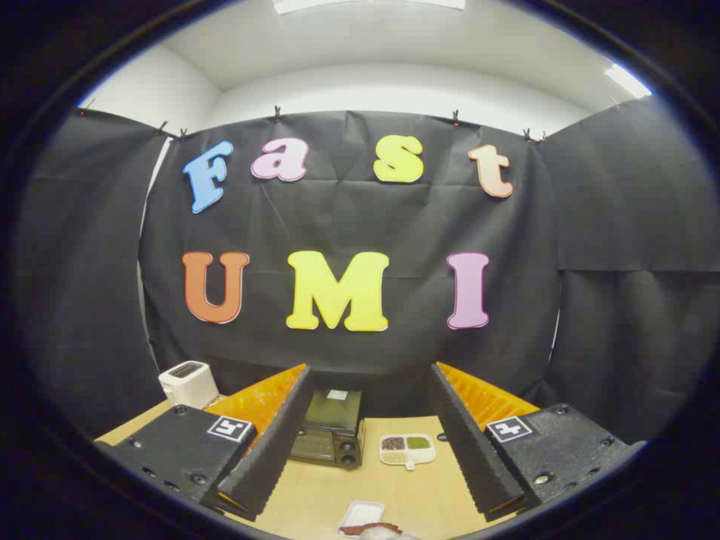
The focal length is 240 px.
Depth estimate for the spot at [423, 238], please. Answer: about 32.2 inches
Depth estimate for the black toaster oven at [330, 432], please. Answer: about 15.7 inches
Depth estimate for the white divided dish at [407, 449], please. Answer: about 19.4 inches
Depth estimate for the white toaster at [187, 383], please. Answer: about 21.2 inches
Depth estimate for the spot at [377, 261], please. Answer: about 32.5 inches
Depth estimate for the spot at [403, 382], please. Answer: about 30.2 inches
